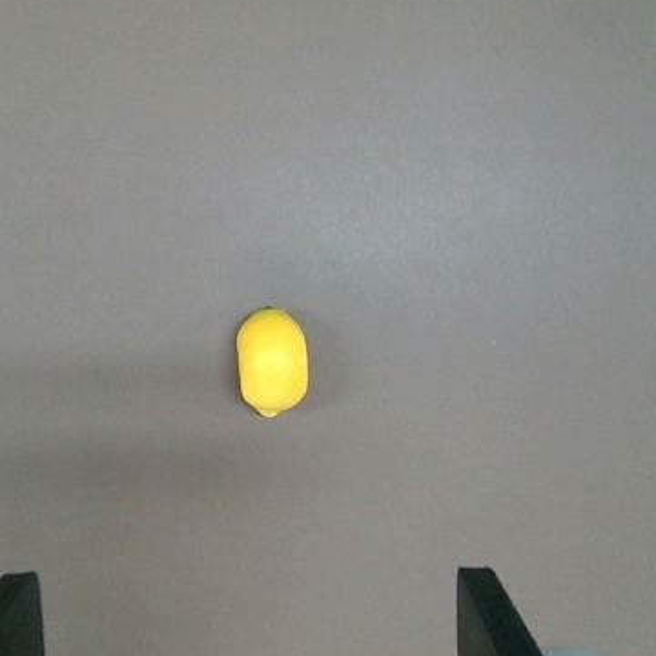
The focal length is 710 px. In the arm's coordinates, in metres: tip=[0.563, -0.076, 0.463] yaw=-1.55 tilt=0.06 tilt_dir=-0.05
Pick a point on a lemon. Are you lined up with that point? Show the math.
Lemon: pixel (274, 345)
Spot straight below the gripper: (276, 370)
Offset right in the image ≈ -0.002 m
Offset up in the image ≈ 0.020 m
Image right, in the arm's axes = (cos(yaw), sin(yaw)) = (cos(-1.55), sin(-1.55)) = (0.021, -1.000)
Image up, in the arm's axes = (-sin(yaw), cos(yaw)) = (1.000, 0.021)
Move = offset right · image right + offset up · image up = -0.002 · (0.021, -1.000) + 0.020 · (1.000, 0.021) = (0.020, 0.002) m
Goal = tip + move = (0.563, -0.076) + (0.020, 0.002) = (0.583, -0.074) m
Length of the move = √(0.020² + 0.002²) = 0.02010 m
Lined up (within 0.02 m)? 0.02010 ≥ 0.02, so no
